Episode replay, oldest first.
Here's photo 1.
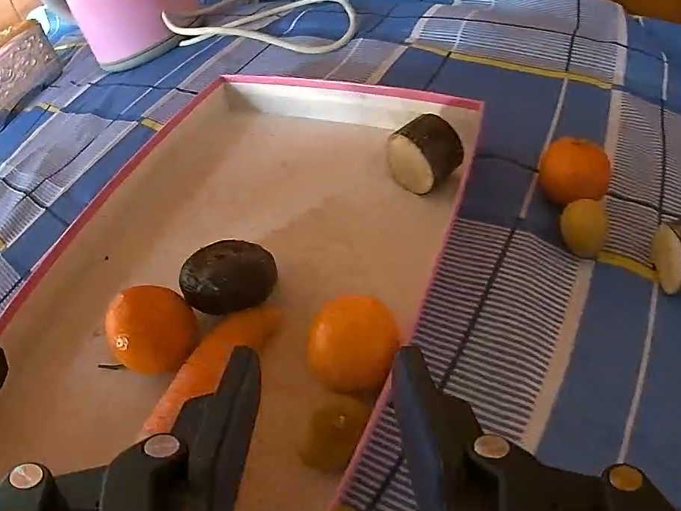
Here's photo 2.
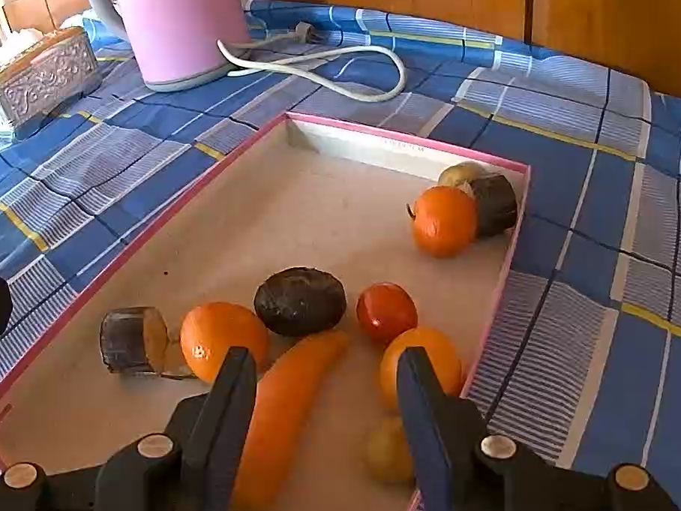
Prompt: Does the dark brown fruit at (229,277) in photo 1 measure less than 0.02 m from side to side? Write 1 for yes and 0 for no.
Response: 0

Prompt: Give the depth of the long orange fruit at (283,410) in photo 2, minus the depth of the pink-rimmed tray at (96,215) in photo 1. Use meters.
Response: -0.069 m

